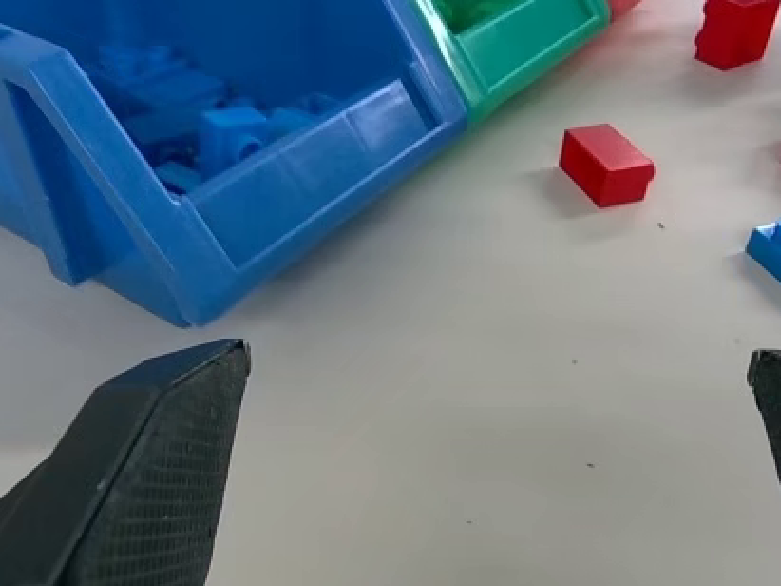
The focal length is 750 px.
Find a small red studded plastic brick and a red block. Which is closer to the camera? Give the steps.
Small red studded plastic brick: pixel (734, 39), depth ≈ 33.7 cm
Red block: pixel (597, 158), depth ≈ 25.4 cm
Compare the depths: 25.4 < 33.7
Closer to the camera: red block
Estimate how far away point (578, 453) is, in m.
0.173
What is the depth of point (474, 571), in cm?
15.1
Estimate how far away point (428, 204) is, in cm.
25.5
